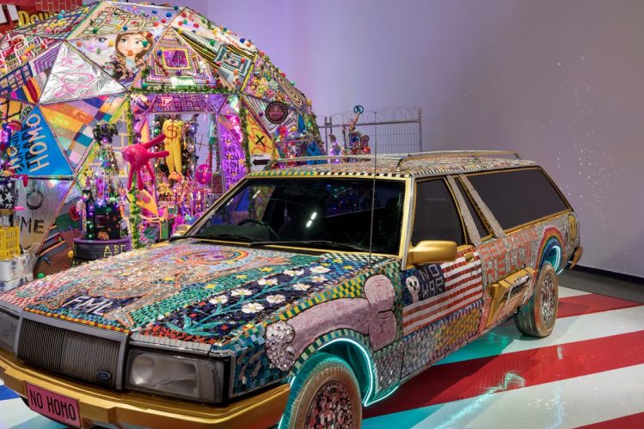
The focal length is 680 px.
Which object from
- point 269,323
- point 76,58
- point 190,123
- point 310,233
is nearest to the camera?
point 269,323

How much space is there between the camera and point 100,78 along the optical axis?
888 centimetres

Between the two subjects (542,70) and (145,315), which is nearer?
(145,315)

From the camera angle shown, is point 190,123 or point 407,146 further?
point 407,146

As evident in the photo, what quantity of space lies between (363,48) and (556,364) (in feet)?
31.1

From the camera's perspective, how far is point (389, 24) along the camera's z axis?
1293 cm

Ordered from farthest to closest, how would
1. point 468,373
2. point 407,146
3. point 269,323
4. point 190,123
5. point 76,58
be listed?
point 407,146, point 190,123, point 76,58, point 468,373, point 269,323

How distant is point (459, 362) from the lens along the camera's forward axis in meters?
5.37

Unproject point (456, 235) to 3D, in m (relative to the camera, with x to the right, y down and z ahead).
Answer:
(0.85, 0.14, 4.42)

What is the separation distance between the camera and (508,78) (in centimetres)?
1053

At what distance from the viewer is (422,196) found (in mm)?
4190

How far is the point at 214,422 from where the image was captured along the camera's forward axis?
2484mm

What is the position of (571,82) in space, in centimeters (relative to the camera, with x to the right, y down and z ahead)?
(333, -176, 959)

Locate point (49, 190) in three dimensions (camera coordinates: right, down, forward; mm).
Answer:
(-3512, -316, 8452)

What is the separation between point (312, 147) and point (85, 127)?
342 centimetres

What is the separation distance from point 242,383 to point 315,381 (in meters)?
0.42

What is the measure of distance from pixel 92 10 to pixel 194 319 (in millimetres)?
8082

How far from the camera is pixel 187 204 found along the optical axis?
967cm

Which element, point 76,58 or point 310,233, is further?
point 76,58

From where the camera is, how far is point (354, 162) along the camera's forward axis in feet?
15.2

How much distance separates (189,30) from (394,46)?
4489 millimetres

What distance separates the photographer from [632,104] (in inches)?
347

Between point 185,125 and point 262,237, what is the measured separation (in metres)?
6.82
